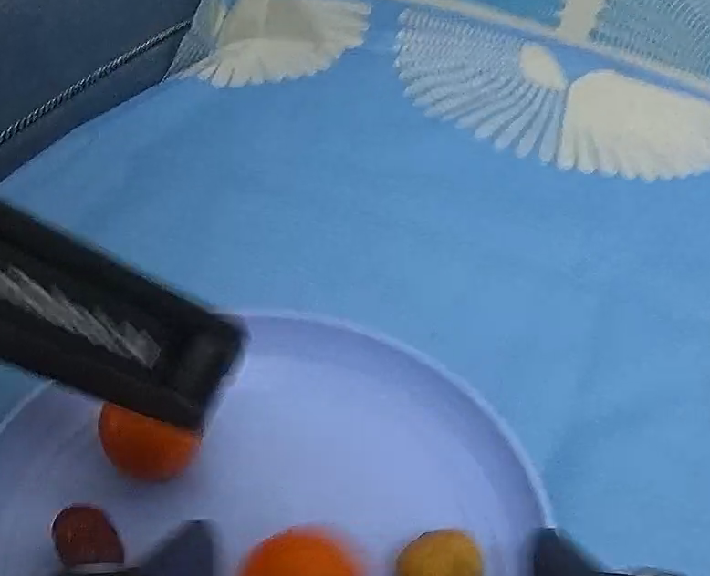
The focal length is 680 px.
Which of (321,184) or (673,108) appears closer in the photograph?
(321,184)

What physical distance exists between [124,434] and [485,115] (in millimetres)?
342

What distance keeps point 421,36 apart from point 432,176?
191 mm

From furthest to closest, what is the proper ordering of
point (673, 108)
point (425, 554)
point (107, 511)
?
1. point (673, 108)
2. point (107, 511)
3. point (425, 554)

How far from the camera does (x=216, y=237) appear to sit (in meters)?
0.355

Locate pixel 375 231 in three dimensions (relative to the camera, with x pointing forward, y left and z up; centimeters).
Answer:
(36.4, -1.1, 3.0)

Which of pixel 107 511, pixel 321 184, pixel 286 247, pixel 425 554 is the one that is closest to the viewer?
pixel 425 554

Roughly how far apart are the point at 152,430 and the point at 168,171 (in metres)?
0.220

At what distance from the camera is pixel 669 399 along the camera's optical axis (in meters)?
0.279

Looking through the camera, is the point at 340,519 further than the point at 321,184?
No

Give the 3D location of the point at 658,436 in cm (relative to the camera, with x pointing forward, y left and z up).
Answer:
(26.4, -12.9, -6.0)

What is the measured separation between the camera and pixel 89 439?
0.241m

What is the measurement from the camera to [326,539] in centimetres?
19.1

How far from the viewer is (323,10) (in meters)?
0.548

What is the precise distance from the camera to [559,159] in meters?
0.426

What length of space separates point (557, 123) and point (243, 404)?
32.1 cm

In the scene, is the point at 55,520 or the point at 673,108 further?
the point at 673,108

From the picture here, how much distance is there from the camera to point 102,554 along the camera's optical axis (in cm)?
19.8

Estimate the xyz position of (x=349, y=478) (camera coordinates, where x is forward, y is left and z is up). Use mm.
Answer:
(235, 2, -67)

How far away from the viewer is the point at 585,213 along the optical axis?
0.384m

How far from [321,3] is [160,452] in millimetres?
442

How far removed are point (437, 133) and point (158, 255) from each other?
20.5 cm

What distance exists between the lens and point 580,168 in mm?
419
